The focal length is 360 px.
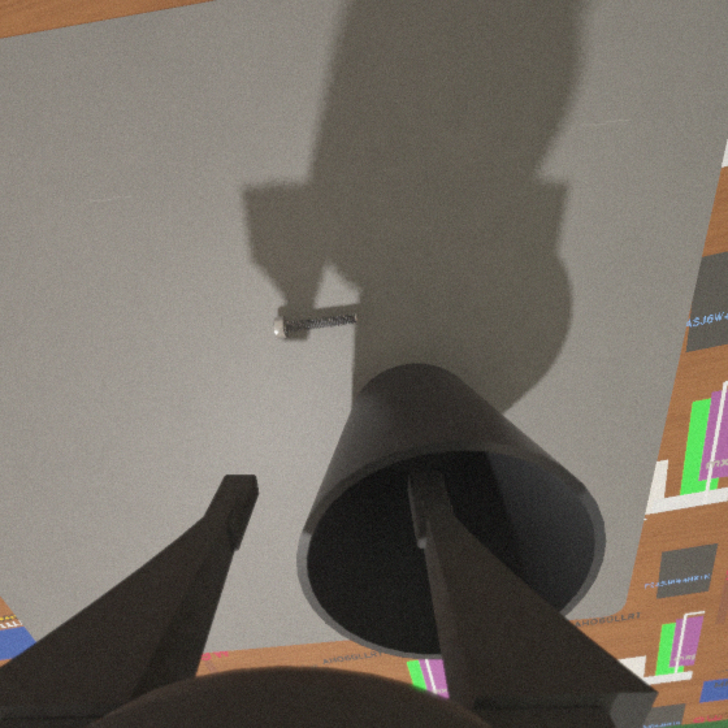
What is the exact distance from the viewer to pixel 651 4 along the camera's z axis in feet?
0.395

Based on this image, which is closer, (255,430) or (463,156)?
(463,156)

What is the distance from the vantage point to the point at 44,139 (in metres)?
0.134

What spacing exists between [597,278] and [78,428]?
0.253 meters

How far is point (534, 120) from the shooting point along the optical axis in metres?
0.133

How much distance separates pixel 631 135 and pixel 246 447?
211mm

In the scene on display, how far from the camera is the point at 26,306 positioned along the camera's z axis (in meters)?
0.159

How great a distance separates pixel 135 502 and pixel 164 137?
0.182 meters

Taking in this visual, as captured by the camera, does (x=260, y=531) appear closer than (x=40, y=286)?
No

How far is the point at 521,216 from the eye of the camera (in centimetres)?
14.5

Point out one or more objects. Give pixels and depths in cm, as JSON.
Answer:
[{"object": "cup", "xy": [486, 493], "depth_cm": 15.9}, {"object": "bolt", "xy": [310, 324], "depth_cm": 15.6}]

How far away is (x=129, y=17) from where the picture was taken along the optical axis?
12.1 cm

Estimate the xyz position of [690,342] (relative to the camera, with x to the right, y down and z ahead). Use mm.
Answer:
(150, -10, 168)

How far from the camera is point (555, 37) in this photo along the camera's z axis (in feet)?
0.405

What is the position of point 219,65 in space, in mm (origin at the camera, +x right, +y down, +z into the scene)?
(-50, -103, 126)

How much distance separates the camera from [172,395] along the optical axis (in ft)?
0.578

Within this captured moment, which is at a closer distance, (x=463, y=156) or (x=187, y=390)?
(x=463, y=156)

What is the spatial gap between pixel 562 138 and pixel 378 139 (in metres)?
0.068
